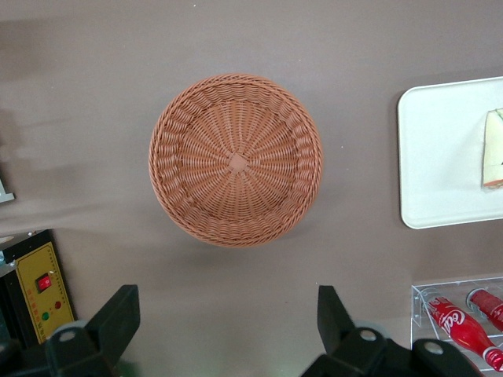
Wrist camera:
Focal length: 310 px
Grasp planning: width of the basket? 28.8 centimetres.
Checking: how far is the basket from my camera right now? 55.5 centimetres.
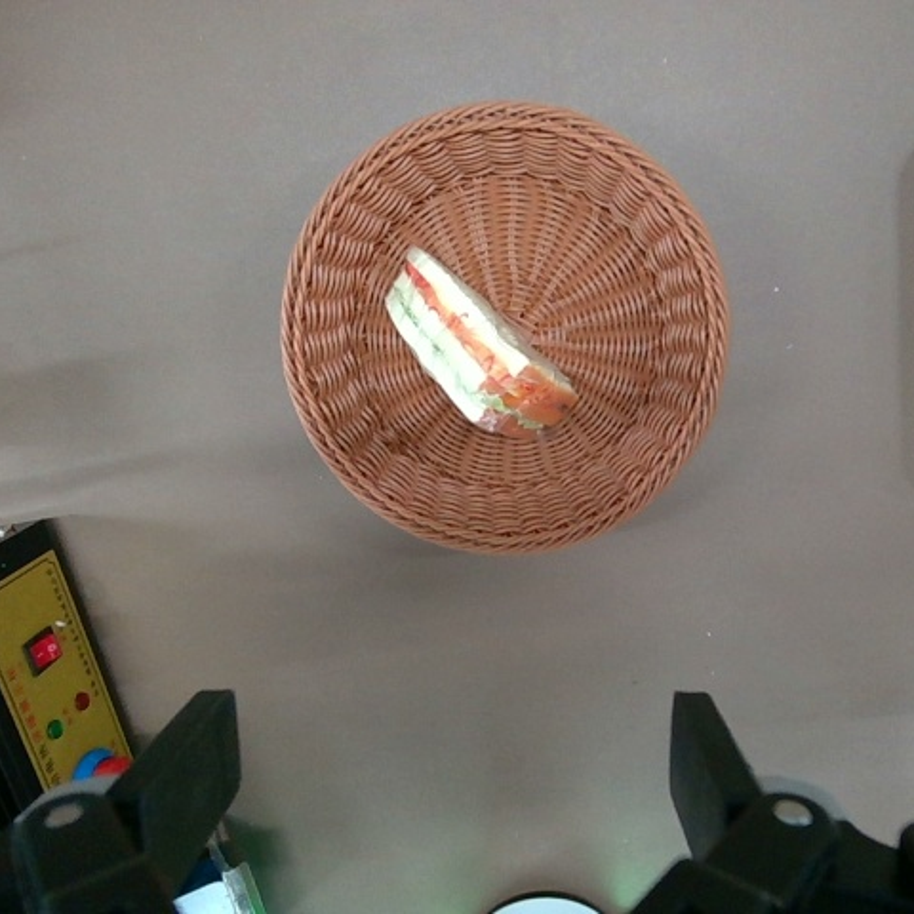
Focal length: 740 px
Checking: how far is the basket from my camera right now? 50.3 centimetres.
